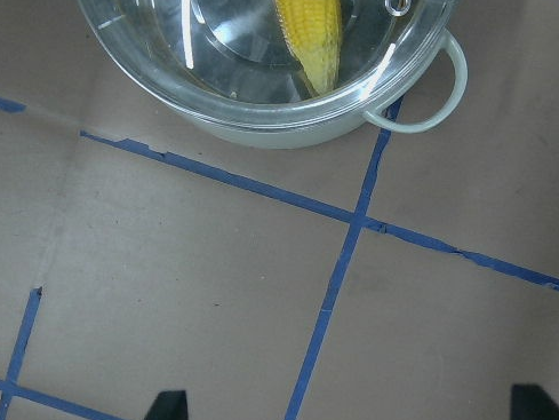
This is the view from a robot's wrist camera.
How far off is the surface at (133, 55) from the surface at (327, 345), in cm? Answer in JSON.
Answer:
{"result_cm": 28.2}
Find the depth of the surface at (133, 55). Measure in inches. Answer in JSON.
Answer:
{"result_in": 12.9}
